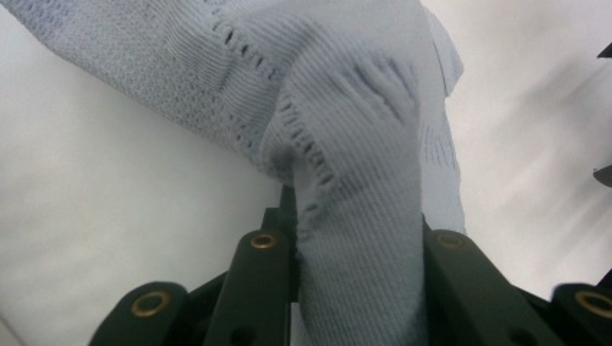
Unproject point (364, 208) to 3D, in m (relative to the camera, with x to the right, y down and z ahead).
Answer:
(0.013, 0.008, 0.071)

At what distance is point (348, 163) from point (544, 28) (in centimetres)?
28.8

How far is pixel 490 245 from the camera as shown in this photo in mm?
229

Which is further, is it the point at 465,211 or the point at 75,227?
the point at 465,211

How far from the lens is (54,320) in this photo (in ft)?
0.478

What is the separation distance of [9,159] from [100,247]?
0.056 metres

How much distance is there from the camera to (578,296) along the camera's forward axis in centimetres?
6.1

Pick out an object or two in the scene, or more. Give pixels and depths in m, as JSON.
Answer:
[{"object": "ribbed cloth", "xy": [361, 216], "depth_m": 0.071}]

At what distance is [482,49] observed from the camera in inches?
9.19

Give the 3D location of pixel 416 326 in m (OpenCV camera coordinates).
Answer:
(0.025, 0.034, 0.070)

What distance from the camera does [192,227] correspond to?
0.166 meters

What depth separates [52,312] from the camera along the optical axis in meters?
0.146

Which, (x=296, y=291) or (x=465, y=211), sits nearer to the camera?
(x=296, y=291)

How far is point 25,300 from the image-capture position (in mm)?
143

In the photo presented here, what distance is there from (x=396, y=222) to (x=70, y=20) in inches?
4.18

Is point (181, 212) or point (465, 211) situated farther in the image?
point (465, 211)

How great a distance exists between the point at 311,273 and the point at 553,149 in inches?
10.75

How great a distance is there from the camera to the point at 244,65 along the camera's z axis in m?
0.082
